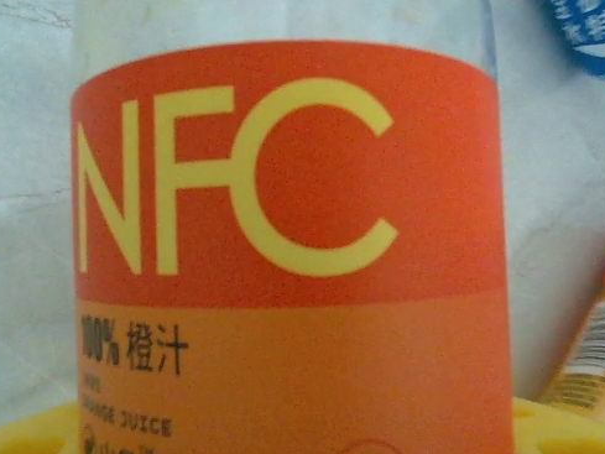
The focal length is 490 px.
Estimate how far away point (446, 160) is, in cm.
4.9
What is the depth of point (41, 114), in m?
0.114
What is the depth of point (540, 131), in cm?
19.1
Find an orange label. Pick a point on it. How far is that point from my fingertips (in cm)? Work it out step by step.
Where the fingertips would meet: at (302, 413), depth ≈ 9.3 cm
Orange label: at (293, 339), depth ≈ 4.4 cm
Forward = object depth - fingertip depth = 4.4 - 9.3 = -4.9 cm
Right of the fingertips ≈ -0.1 cm
Down from the fingertips ≈ -2.5 cm
Total distance = √(forward² + right² + down²) = √((-4.9)² + (-0.1)² + (-2.5)²) = 5.5 cm
